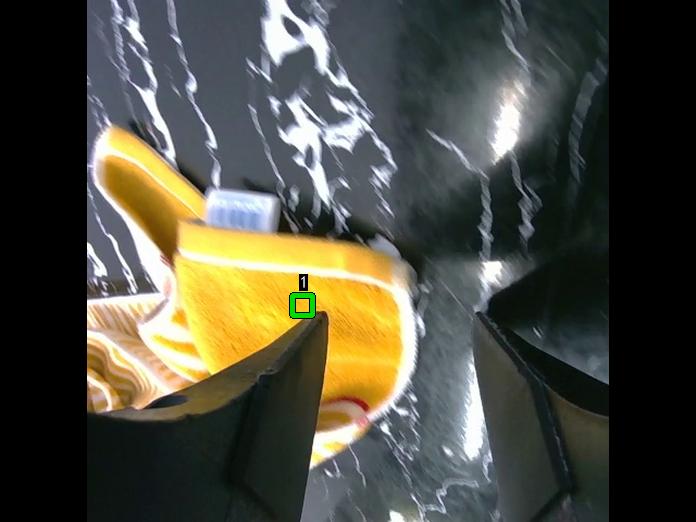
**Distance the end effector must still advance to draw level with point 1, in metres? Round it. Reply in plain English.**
Something like 0.02 metres.

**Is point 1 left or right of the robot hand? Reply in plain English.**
Hmm, left.

